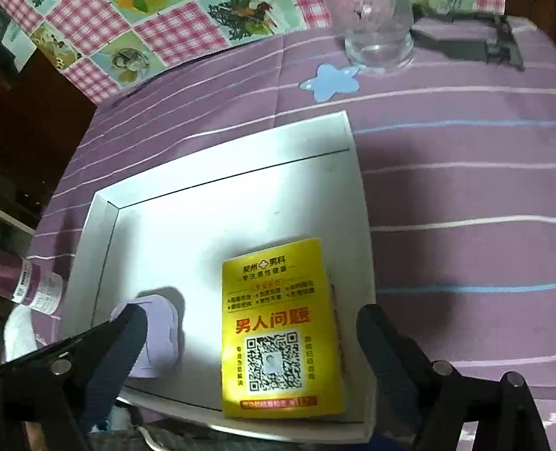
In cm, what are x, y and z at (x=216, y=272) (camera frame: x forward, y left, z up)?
(21.2, 4.6, -3.5)

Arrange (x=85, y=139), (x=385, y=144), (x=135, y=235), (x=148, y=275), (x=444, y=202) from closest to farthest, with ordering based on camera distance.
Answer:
1. (x=444, y=202)
2. (x=385, y=144)
3. (x=148, y=275)
4. (x=135, y=235)
5. (x=85, y=139)

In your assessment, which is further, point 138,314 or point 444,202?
point 444,202

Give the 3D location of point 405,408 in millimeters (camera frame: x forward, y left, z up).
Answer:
(66, -38, -52)

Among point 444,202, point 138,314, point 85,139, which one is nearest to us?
point 138,314

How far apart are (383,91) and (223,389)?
265 millimetres

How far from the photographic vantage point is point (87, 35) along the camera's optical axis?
328 millimetres

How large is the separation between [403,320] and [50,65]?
27.83 inches

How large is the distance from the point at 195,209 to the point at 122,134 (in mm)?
278

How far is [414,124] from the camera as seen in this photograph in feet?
0.670

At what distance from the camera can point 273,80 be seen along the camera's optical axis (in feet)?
0.992

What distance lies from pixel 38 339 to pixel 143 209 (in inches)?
10.01

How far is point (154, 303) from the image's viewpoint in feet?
0.645

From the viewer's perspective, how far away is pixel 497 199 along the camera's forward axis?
0.153 m

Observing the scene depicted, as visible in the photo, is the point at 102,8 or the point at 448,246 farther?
the point at 102,8

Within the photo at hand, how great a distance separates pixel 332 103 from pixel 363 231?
0.134 meters

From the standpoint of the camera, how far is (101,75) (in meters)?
0.427

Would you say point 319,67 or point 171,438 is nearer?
point 171,438

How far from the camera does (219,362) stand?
0.177 m

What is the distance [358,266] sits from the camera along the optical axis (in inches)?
6.84

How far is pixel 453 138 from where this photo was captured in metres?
0.185

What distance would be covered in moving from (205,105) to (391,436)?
14.71 inches

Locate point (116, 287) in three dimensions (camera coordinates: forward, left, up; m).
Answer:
(0.248, 0.156, -0.061)
